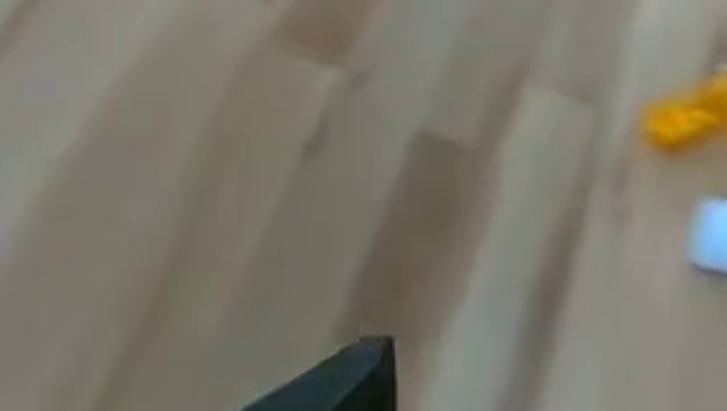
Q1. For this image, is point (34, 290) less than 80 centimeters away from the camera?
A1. Yes.

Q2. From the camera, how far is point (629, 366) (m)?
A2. 0.336 meters.

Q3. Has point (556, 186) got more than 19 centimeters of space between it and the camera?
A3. Yes.

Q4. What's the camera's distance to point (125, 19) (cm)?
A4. 41.2 centimeters.

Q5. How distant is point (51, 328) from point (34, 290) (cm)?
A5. 1.8 centimeters.

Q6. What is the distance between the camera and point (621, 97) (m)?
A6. 0.410 meters.

